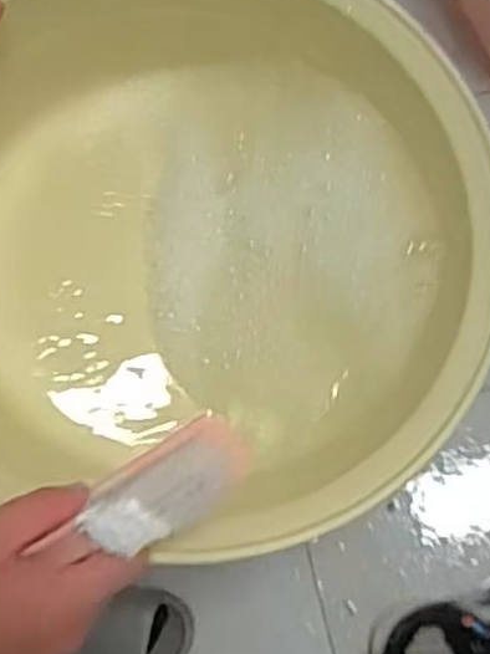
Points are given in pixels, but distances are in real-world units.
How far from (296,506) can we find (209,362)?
5.86 inches

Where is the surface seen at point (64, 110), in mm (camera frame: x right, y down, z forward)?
(-124, -150, 581)

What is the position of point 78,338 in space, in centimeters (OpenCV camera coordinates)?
(-11.0, 0.6, 58.3)

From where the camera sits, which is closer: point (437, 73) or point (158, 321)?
point (437, 73)

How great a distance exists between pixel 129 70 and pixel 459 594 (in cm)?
71.7

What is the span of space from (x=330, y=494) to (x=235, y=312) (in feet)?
0.530

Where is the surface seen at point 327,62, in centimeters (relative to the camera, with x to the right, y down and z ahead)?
(5.5, -17.6, 54.8)

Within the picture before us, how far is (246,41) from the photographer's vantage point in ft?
1.842

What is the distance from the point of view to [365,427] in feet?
1.746

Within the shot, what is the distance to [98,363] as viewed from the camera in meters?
0.582

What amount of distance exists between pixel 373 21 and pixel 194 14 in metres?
0.120

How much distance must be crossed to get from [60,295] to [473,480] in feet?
2.100

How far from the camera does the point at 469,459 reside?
1049mm

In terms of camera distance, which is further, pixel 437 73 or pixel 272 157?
pixel 272 157

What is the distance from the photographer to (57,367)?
57.9 cm

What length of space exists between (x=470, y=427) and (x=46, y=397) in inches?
24.88

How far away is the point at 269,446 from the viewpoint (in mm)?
544

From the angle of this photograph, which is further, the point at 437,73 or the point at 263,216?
the point at 263,216

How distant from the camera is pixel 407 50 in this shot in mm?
520

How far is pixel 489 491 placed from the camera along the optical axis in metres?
1.036

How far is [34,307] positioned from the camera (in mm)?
585
